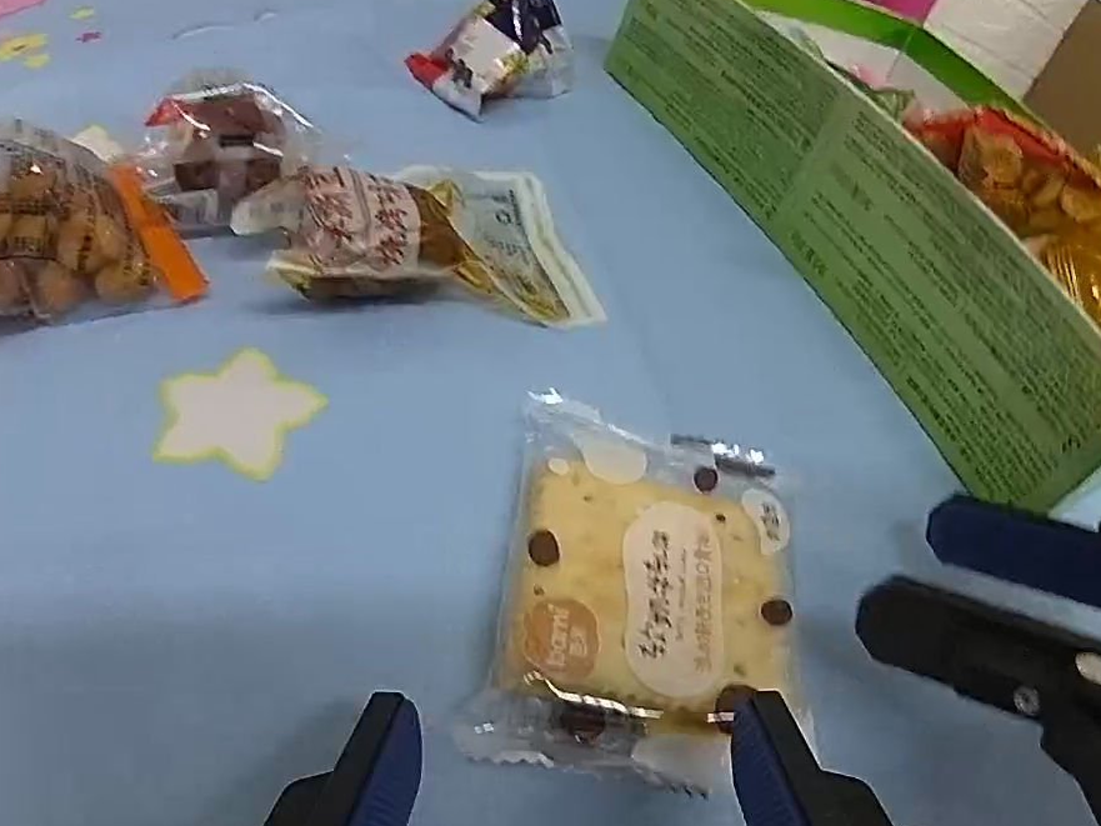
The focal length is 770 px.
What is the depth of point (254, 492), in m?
0.152
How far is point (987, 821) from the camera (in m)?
0.160
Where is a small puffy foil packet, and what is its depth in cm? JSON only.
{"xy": [508, 48], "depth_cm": 24.8}
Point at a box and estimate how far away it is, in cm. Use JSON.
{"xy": [1007, 375], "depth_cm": 20.2}
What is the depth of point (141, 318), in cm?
16.7
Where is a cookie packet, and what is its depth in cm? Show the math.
Location: (646, 617)
Edge pixels: (506, 574), (794, 637)
Size in pixels = √((794 − 506)² + (637 − 574)²) = 295 px
Actual size ≈ 6.1 cm
Distance = focal length × actual size ÷ size in pixels = 770 × 6.1 ÷ 295 = 15.9 cm
